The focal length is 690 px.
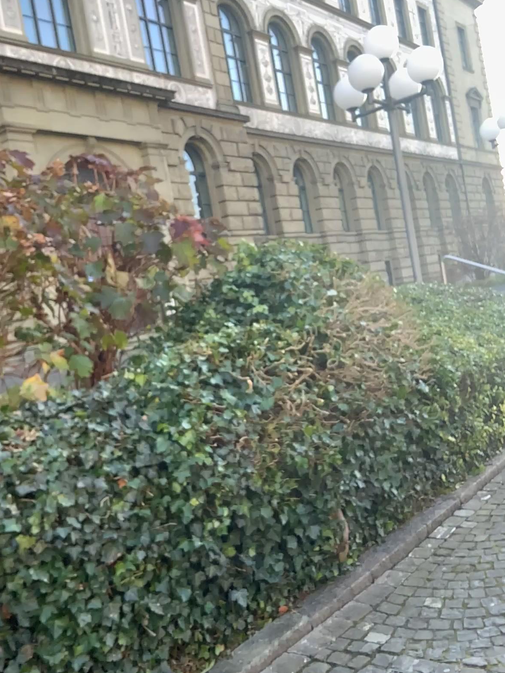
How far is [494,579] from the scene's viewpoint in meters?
3.55

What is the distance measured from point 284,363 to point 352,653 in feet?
4.79

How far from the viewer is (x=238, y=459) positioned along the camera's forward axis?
333 cm

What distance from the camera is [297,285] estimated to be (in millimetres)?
4424

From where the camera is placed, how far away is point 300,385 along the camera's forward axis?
3.89 m

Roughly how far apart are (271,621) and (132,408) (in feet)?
4.00

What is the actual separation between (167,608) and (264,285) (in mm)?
2235

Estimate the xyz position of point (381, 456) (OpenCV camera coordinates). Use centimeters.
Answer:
(79, 73, 423)

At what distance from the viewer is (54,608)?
2506 mm

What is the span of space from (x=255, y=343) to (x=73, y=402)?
1065mm

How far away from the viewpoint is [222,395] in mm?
3441

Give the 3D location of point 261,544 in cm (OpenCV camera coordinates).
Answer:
(5, 102, 344)

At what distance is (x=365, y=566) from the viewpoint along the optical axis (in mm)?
3891

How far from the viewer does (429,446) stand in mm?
4856

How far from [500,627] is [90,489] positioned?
189 centimetres

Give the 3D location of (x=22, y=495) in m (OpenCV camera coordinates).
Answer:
(-0.84, 0.58, 2.55)

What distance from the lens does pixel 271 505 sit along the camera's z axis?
3474 millimetres
